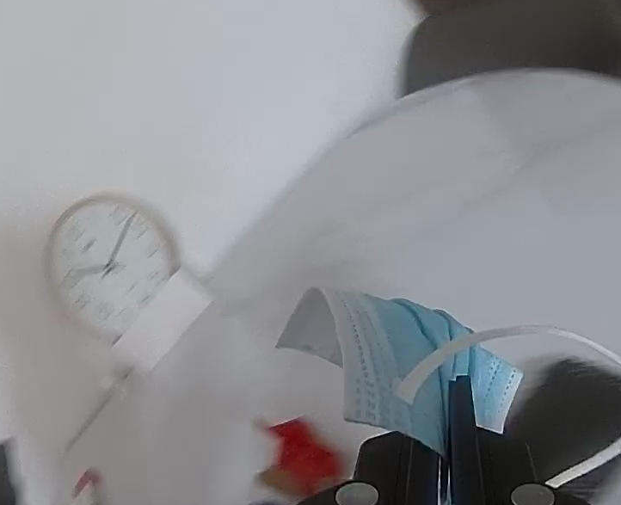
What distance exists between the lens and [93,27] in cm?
80.7

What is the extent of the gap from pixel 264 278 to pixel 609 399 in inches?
23.70

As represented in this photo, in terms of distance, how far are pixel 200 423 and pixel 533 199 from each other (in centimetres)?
51.9

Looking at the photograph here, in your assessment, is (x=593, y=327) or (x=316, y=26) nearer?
(x=593, y=327)

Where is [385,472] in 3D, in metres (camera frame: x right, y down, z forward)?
(0.013, 0.041, 0.092)

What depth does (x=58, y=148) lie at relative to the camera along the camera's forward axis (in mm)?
853

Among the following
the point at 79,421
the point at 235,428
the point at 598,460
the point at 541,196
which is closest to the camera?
the point at 598,460

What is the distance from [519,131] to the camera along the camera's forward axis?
0.617m

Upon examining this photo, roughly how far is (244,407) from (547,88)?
1.897ft

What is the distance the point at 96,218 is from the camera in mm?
897

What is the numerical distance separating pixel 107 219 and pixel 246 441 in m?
0.497

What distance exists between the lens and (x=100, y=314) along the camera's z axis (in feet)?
3.072

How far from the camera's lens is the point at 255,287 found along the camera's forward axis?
843mm

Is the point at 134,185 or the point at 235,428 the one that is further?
the point at 134,185

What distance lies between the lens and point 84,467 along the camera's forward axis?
913 mm

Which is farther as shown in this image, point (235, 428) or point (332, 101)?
point (332, 101)

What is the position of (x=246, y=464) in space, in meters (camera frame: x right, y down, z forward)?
(-0.082, 0.238, 0.570)

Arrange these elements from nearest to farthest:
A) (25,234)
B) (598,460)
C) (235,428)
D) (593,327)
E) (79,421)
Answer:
(598,460) → (593,327) → (235,428) → (25,234) → (79,421)

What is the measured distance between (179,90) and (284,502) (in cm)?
69.3

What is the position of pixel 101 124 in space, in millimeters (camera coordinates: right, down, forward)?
(-378, -218, 865)

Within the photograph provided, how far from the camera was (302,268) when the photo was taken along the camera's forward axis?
0.773 m

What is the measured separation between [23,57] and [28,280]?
39.5cm

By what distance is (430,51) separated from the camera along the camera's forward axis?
92.2 centimetres
